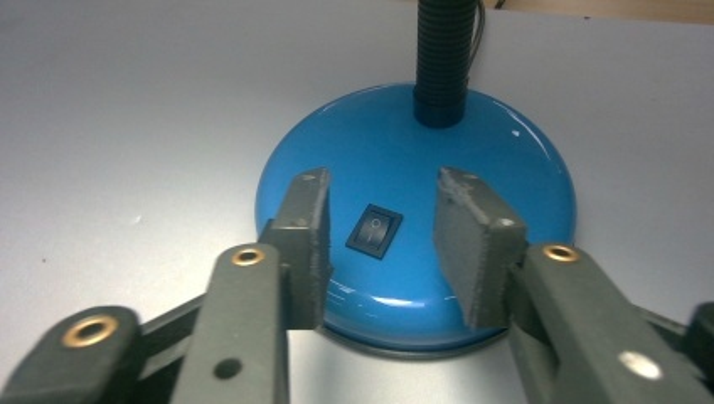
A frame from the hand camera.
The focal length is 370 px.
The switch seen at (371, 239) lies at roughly 14 cm from the camera.
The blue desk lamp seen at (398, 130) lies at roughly 17 cm from the camera.
